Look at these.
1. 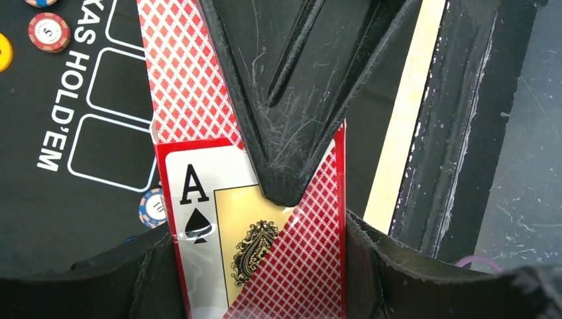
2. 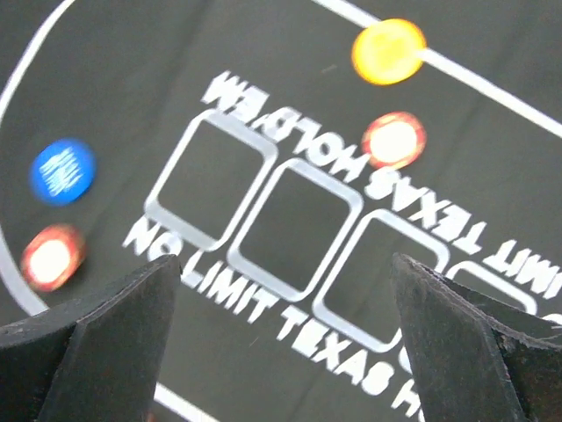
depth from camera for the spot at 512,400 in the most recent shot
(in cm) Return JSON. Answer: {"result_cm": 6.9}
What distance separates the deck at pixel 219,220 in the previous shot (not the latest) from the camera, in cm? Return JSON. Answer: {"result_cm": 9.7}
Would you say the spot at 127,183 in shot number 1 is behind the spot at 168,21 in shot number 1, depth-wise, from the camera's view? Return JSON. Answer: {"result": true}
